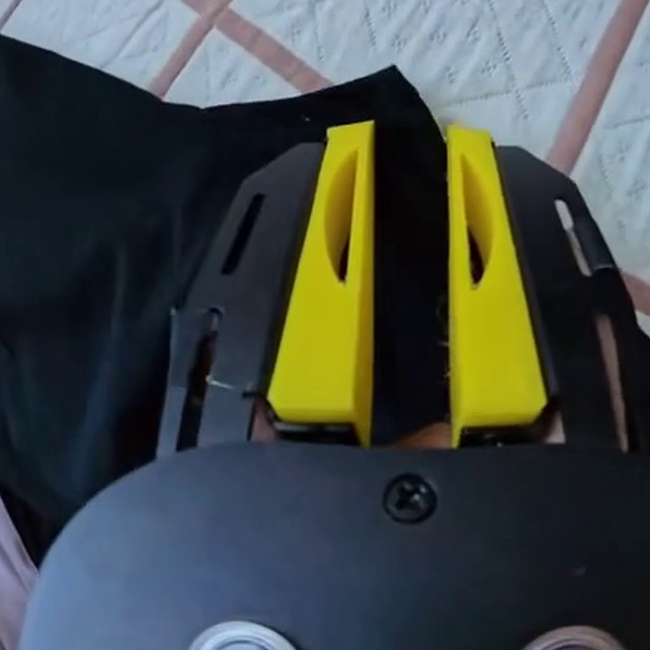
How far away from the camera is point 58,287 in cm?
19.1

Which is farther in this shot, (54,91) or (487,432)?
(54,91)

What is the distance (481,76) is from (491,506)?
16.2 centimetres

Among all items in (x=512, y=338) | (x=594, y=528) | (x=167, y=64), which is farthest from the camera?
(x=167, y=64)

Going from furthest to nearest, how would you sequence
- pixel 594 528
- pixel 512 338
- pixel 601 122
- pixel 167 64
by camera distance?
pixel 167 64
pixel 601 122
pixel 512 338
pixel 594 528

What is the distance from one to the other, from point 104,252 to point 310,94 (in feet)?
0.390

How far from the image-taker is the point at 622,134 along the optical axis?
0.432ft

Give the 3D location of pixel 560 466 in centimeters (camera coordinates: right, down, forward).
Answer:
(3.0, 2.1, 5.1)

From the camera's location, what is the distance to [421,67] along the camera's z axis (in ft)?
0.485

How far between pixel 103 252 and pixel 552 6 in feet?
0.777

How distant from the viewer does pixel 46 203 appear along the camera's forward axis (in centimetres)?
19.2

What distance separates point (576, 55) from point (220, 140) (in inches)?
6.36

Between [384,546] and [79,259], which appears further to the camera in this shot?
[79,259]

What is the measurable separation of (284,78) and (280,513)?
17.1 centimetres

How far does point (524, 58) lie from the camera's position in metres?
0.136

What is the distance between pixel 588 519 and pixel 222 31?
22.3 centimetres

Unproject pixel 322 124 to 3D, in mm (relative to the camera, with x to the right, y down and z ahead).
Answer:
(-4, -81, 158)

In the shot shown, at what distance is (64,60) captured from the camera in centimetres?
18.5

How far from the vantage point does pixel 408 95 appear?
0.150 m

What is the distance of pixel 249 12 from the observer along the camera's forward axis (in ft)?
0.537

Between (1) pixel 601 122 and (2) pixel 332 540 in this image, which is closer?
(2) pixel 332 540

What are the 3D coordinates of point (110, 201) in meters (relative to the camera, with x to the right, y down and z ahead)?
(-0.103, -0.050, 0.181)

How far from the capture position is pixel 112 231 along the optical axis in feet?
0.590
